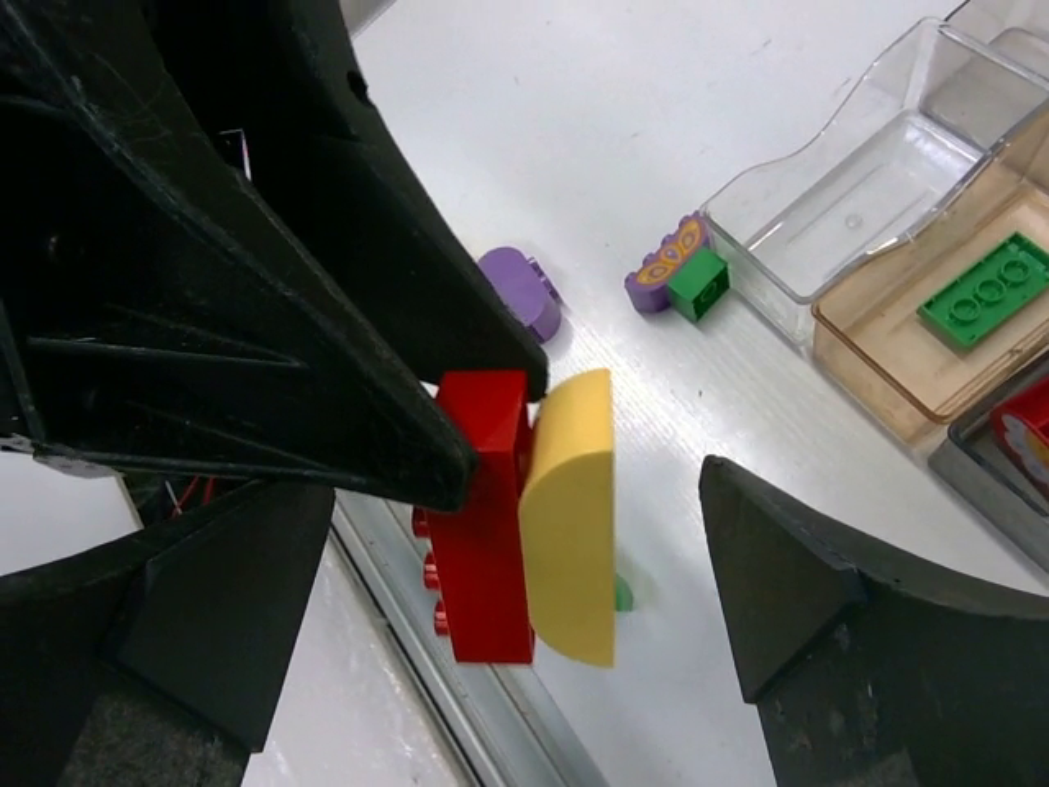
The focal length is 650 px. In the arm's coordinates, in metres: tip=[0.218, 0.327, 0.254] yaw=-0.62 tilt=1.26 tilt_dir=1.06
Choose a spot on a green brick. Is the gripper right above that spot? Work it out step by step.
Green brick: pixel (1007, 279)
Spot straight below the gripper: (513, 471)
Error right in the picture: about 0.186 m
Error up in the picture: about 0.137 m
Picture right, in the arm's axes = (cos(yaw), sin(yaw)) = (cos(-0.62), sin(-0.62)) = (0.814, -0.581)
Picture up, in the arm's axes = (-sin(yaw), cos(yaw)) = (0.581, 0.814)
Move = error right * picture right + error up * picture up = 0.186 * (0.814, -0.581) + 0.137 * (0.581, 0.814) = (0.231, 0.003) m
New position = tip + move = (0.218, 0.327) + (0.231, 0.003) = (0.449, 0.330) m
Distance to move = sqrt(0.231^2 + 0.003^2) = 0.231 m
Lined up (within 0.02 m)? 0.231 >= 0.02, so no
